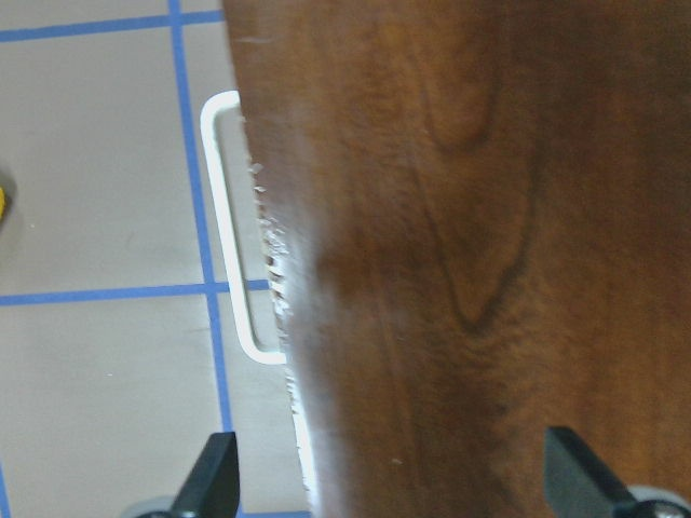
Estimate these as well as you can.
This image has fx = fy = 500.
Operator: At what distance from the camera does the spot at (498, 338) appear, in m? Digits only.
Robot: 0.256
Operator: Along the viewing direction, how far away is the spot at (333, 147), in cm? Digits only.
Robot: 24.3
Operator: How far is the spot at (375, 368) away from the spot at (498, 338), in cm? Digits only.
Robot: 6.5
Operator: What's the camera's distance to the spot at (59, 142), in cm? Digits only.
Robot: 45.6
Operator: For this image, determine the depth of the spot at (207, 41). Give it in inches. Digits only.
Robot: 17.3
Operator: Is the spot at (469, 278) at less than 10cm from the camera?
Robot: No
